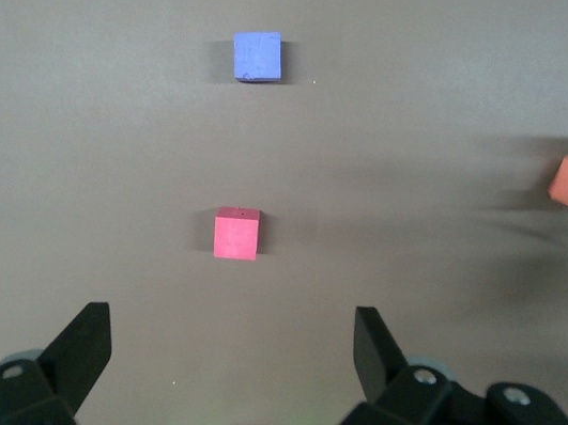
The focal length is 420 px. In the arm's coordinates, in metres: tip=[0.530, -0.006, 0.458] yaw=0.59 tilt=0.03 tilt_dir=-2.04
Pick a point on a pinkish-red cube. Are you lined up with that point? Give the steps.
Pinkish-red cube: at (235, 222)
Going straight down, the gripper lands at: (261, 182)
Gap right in the image ≈ -0.036 m
Gap up in the image ≈ -0.048 m
Image right, in the arm's axes = (cos(yaw), sin(yaw)) = (cos(0.59), sin(0.59)) = (0.831, 0.556)
Image up, in the arm's axes = (-sin(yaw), cos(yaw)) = (-0.556, 0.831)
Move = gap right · image right + gap up · image up = -0.036 · (0.831, 0.556) + (-0.048) · (-0.556, 0.831) = (-0.003, -0.060) m
New position = tip + move = (0.530, -0.006) + (-0.003, -0.060) = (0.527, -0.066) m
Length of the move = √((-0.003)² + (-0.060)²) = 0.060 m
Lined up (within 0.02 m)? 0.060 ≥ 0.02, so no
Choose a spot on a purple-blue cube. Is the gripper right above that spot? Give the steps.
Purple-blue cube: at (257, 48)
Going straight down, the gripper lands at: (261, 182)
Gap right in the image ≈ 0.000 m
Gap up in the image ≈ 0.185 m
Image right, in the arm's axes = (cos(yaw), sin(yaw)) = (cos(0.59), sin(0.59)) = (0.831, 0.556)
Image up, in the arm's axes = (-sin(yaw), cos(yaw)) = (-0.556, 0.831)
Move = gap right · image right + gap up · image up = 0.000 · (0.831, 0.556) + 0.185 · (-0.556, 0.831) = (-0.103, 0.154) m
New position = tip + move = (0.530, -0.006) + (-0.103, 0.154) = (0.427, 0.148) m
Length of the move = √((-0.103)² + 0.154²) = 0.185 m
Lined up (within 0.02 m)? 0.185 ≥ 0.02, so no
